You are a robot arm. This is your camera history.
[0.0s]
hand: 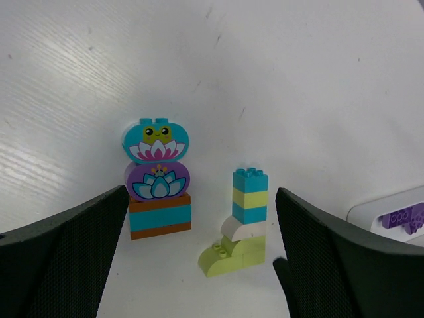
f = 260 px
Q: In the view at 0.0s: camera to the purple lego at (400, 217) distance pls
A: 441 millimeters
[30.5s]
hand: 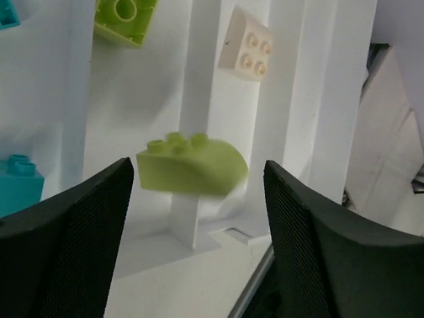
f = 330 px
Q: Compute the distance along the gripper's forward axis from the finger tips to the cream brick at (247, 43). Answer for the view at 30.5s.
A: 118 millimeters
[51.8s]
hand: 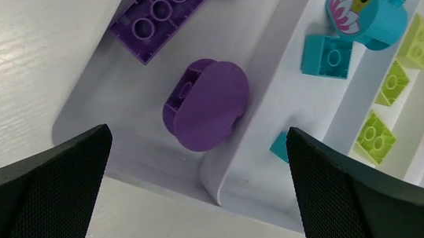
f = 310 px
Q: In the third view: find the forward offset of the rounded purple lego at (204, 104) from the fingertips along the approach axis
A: 36 millimeters
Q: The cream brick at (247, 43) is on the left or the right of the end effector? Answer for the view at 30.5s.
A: right
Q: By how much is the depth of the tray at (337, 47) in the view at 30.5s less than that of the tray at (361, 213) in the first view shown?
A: 68 millimeters
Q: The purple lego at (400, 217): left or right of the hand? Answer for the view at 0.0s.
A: right
